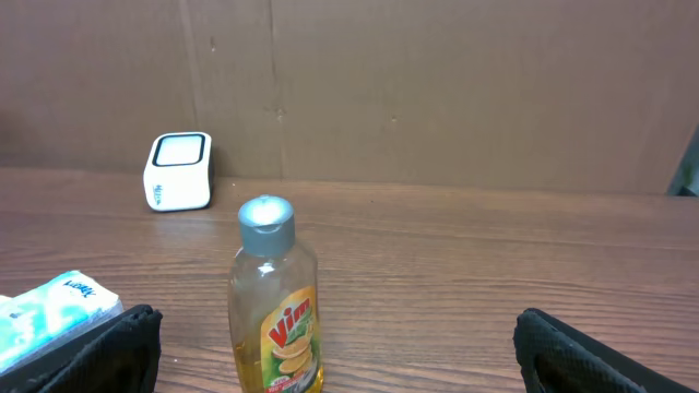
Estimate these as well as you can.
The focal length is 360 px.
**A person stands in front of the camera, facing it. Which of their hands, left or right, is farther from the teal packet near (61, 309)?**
left

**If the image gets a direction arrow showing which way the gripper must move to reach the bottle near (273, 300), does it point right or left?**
left

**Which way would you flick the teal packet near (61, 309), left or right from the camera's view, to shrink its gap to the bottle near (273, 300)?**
right

